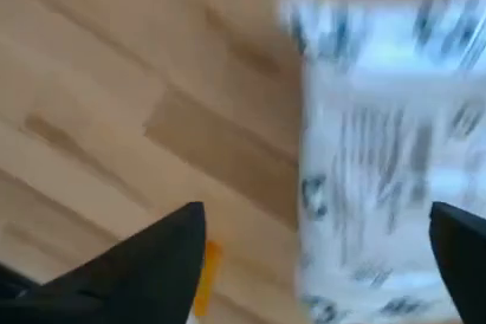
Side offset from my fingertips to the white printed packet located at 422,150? Probably 4.8 cm to the right.
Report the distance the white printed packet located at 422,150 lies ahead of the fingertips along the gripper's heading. About 6.0 cm, forward only.
